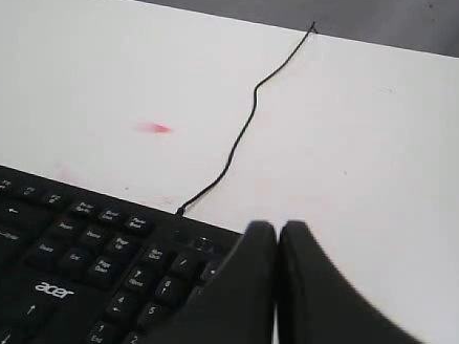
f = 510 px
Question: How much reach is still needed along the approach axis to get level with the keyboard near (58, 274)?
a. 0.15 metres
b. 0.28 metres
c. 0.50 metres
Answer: a

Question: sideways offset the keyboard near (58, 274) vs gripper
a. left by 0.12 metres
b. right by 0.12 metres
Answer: a

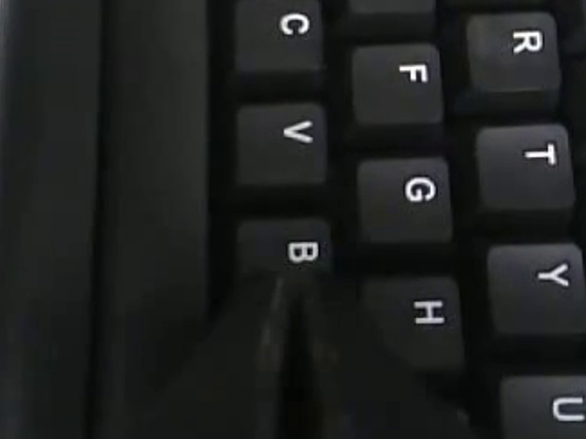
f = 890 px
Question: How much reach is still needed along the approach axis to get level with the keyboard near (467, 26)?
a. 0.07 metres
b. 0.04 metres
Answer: b

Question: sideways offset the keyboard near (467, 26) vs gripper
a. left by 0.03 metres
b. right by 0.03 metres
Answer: b

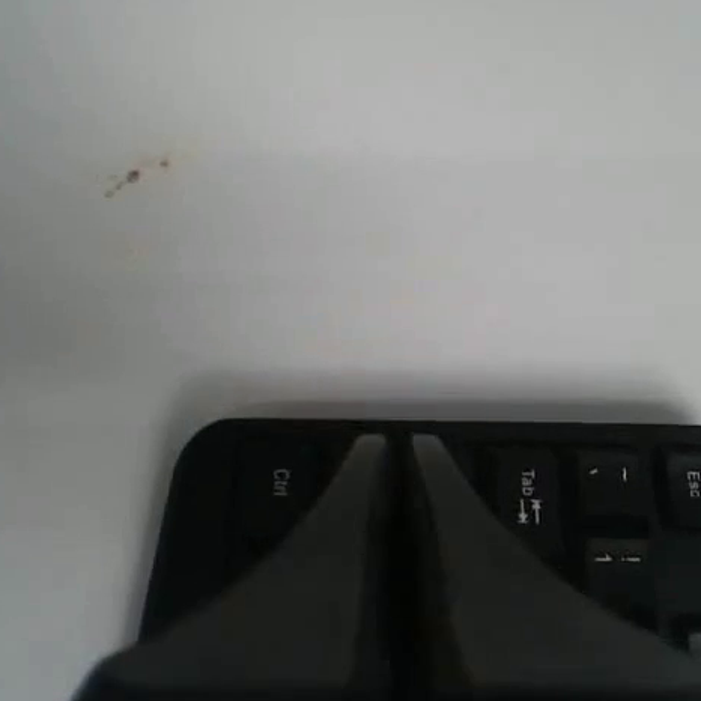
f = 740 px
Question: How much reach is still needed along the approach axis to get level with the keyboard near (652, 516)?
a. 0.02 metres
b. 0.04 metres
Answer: b

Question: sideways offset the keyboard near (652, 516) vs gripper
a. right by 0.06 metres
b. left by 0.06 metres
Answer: a

